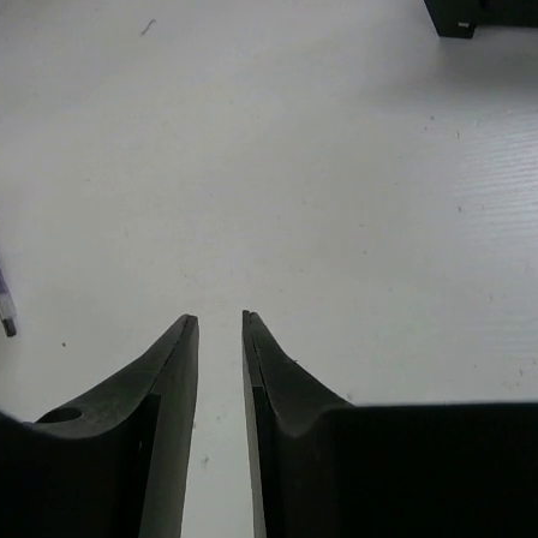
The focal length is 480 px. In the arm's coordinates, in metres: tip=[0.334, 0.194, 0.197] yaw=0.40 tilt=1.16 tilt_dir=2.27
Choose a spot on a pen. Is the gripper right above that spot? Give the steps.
Pen: at (0, 293)
Going straight down, the gripper lands at: (390, 337)
Offset right in the image ≈ -0.413 m
Offset up in the image ≈ 0.057 m
Image right, in the arm's axes = (cos(yaw), sin(yaw)) = (cos(0.40), sin(0.40)) = (0.921, 0.389)
Image up, in the arm's axes = (-sin(yaw), cos(yaw)) = (-0.389, 0.921)
Move = offset right * image right + offset up * image up = -0.413 * (0.921, 0.389) + 0.057 * (-0.389, 0.921) = (-0.403, -0.108) m
Goal = tip + move = (0.334, 0.194) + (-0.403, -0.108) = (-0.069, 0.086) m
Distance to move = sqrt((-0.403)^2 + (-0.108)^2) = 0.417 m
Lined up (within 0.02 m)? 0.417 >= 0.02, so no
